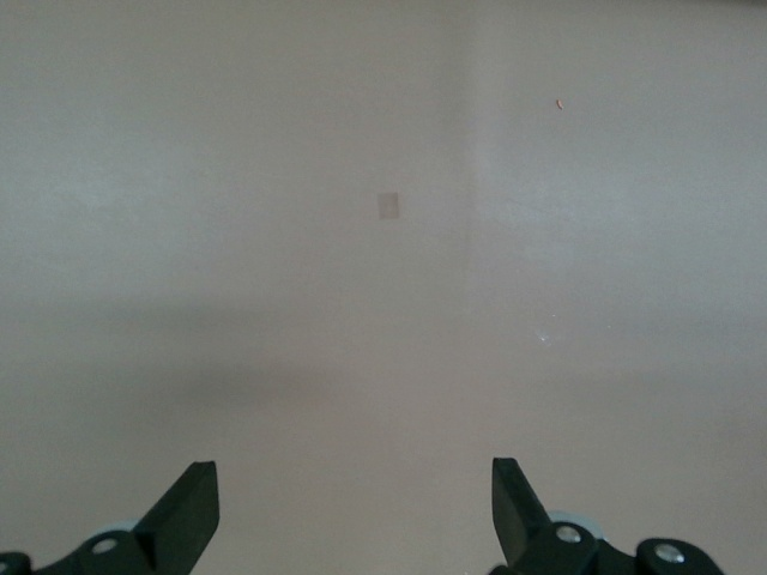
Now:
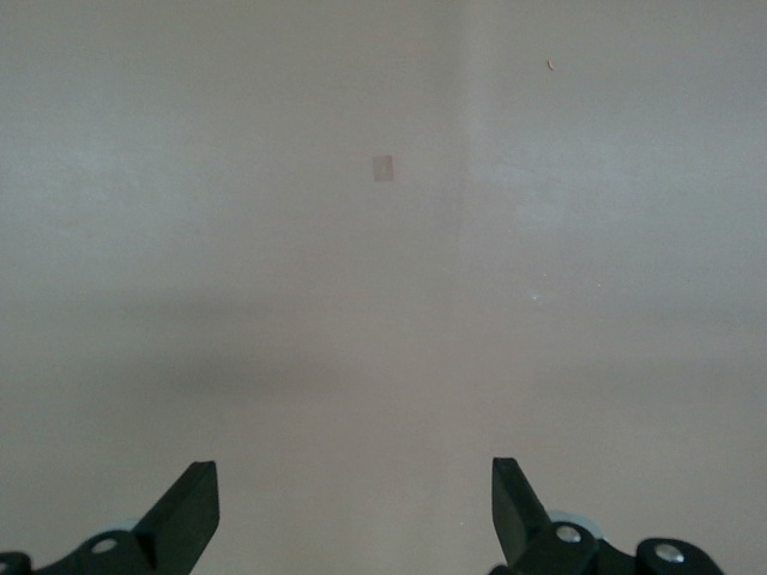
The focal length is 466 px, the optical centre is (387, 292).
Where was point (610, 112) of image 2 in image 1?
[620, 151]
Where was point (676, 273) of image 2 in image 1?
[687, 315]
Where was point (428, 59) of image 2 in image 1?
[436, 96]
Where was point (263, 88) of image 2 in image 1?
[267, 123]
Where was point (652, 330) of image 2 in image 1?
[663, 372]
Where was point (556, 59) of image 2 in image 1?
[565, 98]
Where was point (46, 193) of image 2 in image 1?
[42, 227]
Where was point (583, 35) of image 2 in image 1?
[592, 75]
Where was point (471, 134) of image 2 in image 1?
[479, 173]
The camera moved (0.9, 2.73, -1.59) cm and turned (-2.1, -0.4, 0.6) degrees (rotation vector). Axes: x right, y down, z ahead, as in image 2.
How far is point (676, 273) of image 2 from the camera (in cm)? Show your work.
Match in image 1: (687, 315)
Lens distortion: small
Corrected for the turn = (687, 315) rotated by (2.1, 0.4, -0.6) degrees = (691, 295)
Shift in y = 295 - 273 = 22 px
Pixels from centre = 295 - 292 = 3 px
Depth = (focal length * move down - pixels from centre * move ahead) / shift = (466 * 2.73 - 3 * (-1.59)) / 22 = (1272.18 - (-4.77)) / 22 = 1276.95 / 22 = 58.0 cm
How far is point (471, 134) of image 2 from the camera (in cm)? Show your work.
Match in image 1: (479, 173)
Lens distortion: small
Corrected for the turn = (479, 173) rotated by (2.1, 0.4, -0.6) degrees = (482, 153)
Shift in y = 153 - 134 = 19 px
Pixels from centre = 153 - 292 = -139 px
Depth = (focal length * move down - pixels from centre * move ahead) / shift = (466 * 2.73 - (-139) * (-1.59)) / 19 = (1272.18 - 221.01) / 19 = 1051.17 / 19 = 55.3 cm
